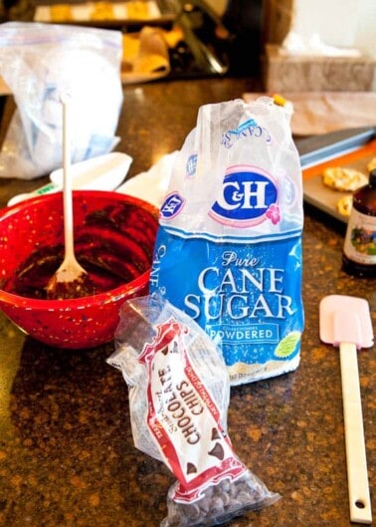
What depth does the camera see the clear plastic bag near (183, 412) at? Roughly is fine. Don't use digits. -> Seventy-seven centimetres.
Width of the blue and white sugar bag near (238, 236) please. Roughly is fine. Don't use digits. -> Thirteen centimetres.
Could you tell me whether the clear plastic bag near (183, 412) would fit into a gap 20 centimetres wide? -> Yes.
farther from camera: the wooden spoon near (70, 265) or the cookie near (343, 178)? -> The cookie.
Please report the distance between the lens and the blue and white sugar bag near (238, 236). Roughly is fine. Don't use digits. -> Eighty-three centimetres.
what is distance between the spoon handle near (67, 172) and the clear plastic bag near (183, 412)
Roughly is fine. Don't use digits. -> Twenty-eight centimetres.
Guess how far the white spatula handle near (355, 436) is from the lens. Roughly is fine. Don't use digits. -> Eighty-four centimetres.
